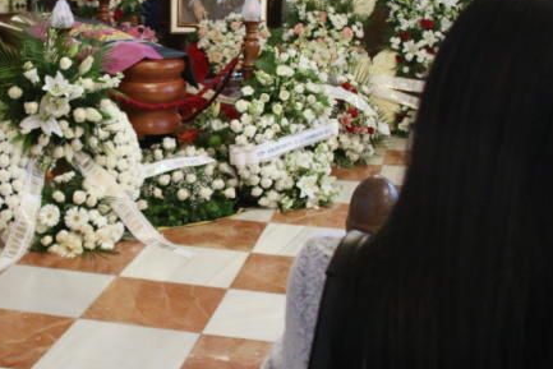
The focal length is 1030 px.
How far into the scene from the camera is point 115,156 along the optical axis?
5.18m

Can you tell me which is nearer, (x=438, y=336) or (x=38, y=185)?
(x=438, y=336)

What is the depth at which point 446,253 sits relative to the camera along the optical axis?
3.71 feet

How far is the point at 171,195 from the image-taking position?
562cm

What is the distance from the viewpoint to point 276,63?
19.9 ft

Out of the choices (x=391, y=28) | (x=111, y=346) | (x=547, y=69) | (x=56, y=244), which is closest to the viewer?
(x=547, y=69)

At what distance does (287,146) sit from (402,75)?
2.44 meters

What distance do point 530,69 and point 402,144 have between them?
6625 mm

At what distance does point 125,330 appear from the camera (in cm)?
417

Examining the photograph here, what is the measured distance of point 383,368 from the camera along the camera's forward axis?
1.19 meters

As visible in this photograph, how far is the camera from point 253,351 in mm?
4022

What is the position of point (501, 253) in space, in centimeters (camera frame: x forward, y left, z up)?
(111, -24, -7)

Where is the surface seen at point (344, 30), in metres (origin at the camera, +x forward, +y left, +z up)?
(7.89, -0.51, 1.18)

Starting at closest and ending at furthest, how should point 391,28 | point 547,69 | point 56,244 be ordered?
point 547,69
point 56,244
point 391,28

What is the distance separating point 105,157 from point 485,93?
4.22 meters

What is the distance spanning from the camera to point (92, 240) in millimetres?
5018

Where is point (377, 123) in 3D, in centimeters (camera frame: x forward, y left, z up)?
(707, -69, 42)

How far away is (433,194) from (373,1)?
7198mm

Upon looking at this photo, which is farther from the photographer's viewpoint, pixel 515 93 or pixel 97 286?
pixel 97 286

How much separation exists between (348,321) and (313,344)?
6cm

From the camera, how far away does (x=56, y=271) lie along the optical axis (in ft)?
15.7

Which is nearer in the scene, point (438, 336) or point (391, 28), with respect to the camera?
point (438, 336)

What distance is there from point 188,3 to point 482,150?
23.3ft
